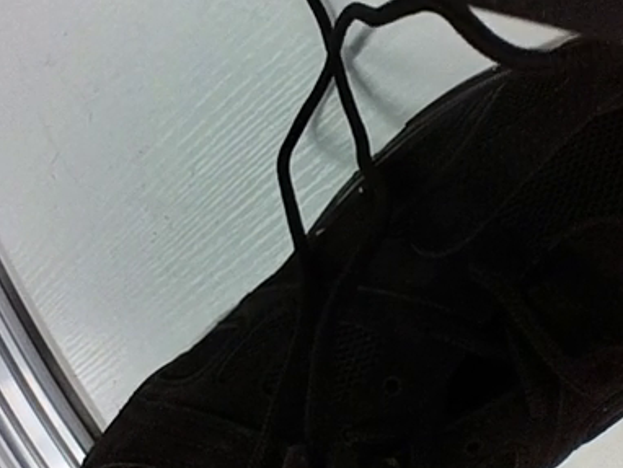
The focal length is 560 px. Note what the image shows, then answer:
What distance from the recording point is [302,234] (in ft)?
0.68

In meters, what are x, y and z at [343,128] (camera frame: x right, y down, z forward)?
(0.011, -0.037, 0.193)

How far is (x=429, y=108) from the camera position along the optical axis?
17.9 cm

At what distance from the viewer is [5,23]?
9.68 inches

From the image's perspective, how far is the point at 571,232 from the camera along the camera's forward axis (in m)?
0.11

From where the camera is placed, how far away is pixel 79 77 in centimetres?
23.2

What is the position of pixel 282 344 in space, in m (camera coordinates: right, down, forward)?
(-0.007, 0.027, 0.136)

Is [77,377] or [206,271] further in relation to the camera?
[77,377]

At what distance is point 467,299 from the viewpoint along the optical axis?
11.8 centimetres

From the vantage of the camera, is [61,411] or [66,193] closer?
[66,193]

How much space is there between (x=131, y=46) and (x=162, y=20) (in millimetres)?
19

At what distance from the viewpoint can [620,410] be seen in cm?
11.7

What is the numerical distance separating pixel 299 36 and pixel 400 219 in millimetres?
92

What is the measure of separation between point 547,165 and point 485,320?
37 mm

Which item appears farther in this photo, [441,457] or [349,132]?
[349,132]

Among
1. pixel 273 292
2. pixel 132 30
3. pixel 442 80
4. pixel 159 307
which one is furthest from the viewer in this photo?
pixel 159 307

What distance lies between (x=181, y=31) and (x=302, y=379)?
0.15 metres

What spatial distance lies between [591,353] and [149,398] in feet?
0.38

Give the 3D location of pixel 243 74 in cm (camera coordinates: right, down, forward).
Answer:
(-2.5, -5.9, 20.3)

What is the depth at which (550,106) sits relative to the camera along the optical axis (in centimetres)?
12.1

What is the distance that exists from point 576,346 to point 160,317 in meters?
0.18

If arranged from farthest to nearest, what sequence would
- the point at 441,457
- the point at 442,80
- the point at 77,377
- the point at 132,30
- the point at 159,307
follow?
the point at 77,377 > the point at 159,307 > the point at 132,30 > the point at 442,80 > the point at 441,457

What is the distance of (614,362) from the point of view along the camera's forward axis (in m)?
0.11
